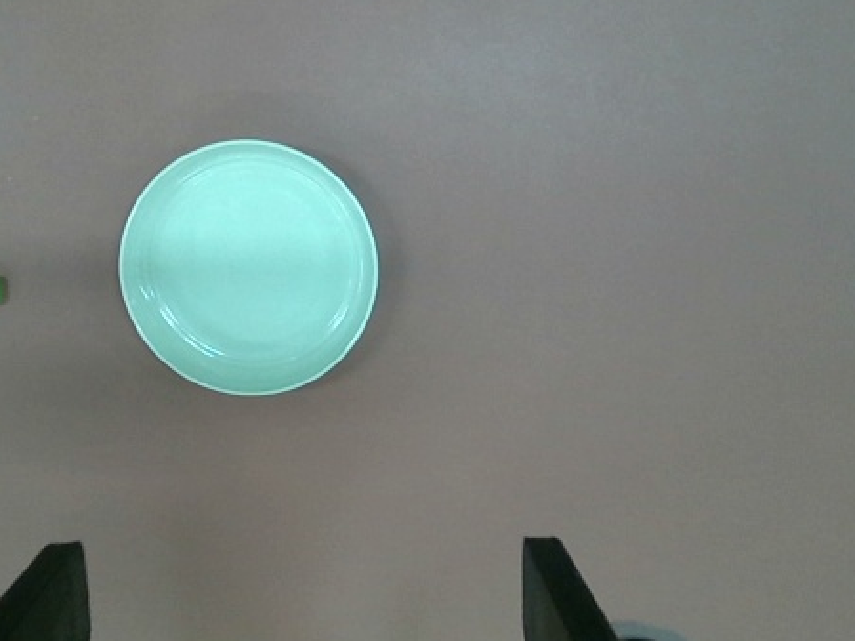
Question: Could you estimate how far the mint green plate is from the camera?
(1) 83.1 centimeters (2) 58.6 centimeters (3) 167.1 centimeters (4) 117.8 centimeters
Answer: (2)

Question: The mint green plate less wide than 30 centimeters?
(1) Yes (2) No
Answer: (1)

